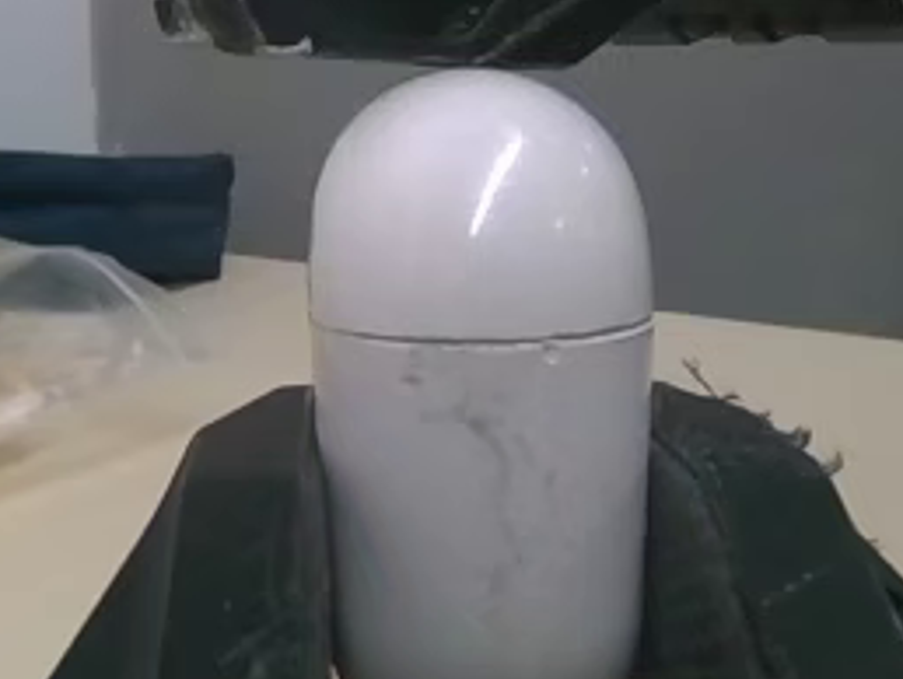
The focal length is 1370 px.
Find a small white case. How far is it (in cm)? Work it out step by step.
Position in the image: (477, 348)
Opposite edges: (316, 420), (649, 420)
Span in pixels = 649 - 316 = 333 px
Physical span ≈ 2.0 cm
Depth = focal length × physical span / span in pixels = 1370 × 2.0 / 333 = 8.2 cm
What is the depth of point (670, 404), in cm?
8.4
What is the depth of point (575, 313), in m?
0.076
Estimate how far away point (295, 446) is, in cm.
8.3
